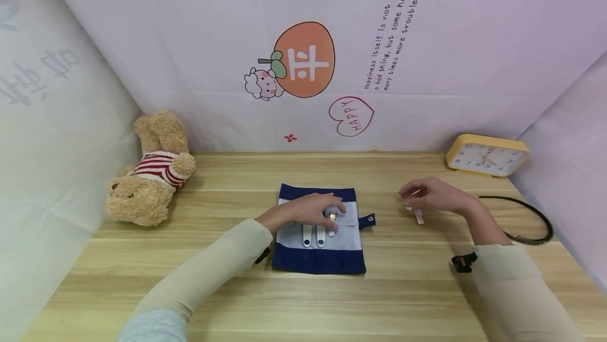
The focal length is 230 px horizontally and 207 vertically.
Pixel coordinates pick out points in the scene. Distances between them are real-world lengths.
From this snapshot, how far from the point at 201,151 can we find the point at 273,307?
502 millimetres

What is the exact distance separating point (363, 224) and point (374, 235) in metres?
0.037

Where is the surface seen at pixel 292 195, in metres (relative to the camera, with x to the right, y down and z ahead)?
(-0.014, 0.068, 0.560)

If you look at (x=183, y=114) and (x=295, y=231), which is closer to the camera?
(x=295, y=231)

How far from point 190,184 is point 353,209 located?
1.378 feet

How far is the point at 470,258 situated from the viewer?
15.07 inches

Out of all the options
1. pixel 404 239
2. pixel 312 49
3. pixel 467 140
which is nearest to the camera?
pixel 312 49

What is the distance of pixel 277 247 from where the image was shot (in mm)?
459

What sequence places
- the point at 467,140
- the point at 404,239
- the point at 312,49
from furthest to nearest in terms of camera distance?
the point at 467,140 > the point at 404,239 > the point at 312,49

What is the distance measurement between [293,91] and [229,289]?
1.528ft

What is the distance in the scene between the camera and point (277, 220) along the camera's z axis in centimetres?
39.4

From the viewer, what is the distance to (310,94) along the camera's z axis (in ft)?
1.682

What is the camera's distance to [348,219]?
0.508 meters

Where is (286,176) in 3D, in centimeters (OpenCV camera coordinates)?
(-2.9, 1.9, 58.6)

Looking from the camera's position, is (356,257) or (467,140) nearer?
(356,257)

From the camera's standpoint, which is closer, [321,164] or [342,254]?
[342,254]

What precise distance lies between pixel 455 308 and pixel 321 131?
49.0 cm

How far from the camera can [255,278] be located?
17.04 inches

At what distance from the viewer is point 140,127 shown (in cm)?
56.9

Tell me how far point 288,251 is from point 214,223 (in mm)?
185

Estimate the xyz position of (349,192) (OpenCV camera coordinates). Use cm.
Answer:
(12.8, 6.2, 56.2)

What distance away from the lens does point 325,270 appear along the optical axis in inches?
17.30

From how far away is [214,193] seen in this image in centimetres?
56.5
